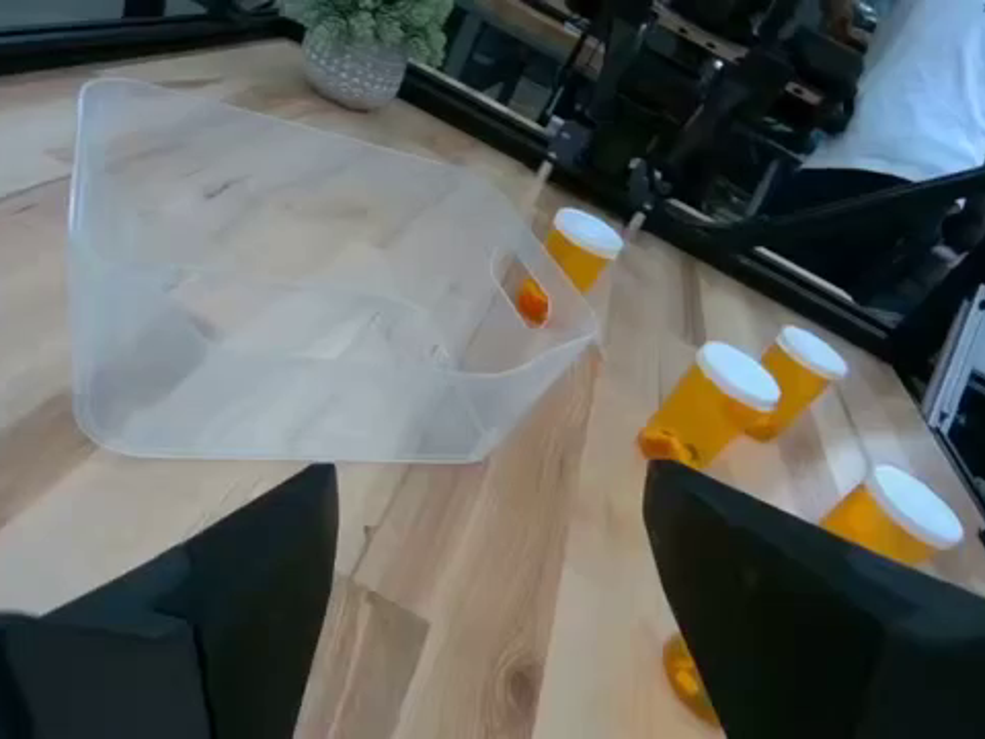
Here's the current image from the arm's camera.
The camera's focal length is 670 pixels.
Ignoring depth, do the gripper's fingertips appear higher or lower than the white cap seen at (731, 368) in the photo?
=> Lower.
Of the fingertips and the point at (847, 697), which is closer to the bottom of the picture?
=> The point at (847, 697).
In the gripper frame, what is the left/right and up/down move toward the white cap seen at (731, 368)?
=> 13.8 centimetres to the right, 5.6 centimetres down.
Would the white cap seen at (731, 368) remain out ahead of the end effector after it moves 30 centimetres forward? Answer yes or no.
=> No
